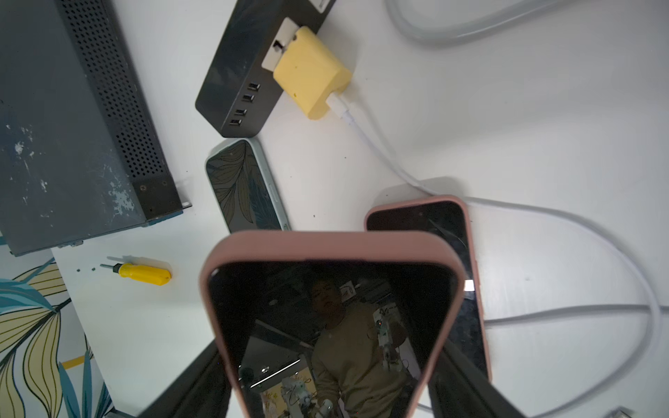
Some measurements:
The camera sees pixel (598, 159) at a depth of 5 inches.
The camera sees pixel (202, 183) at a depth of 11 inches.
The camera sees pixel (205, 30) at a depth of 9 inches.
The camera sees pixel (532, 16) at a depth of 5 inches.
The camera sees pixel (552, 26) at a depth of 5 inches.
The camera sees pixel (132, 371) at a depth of 18 inches.
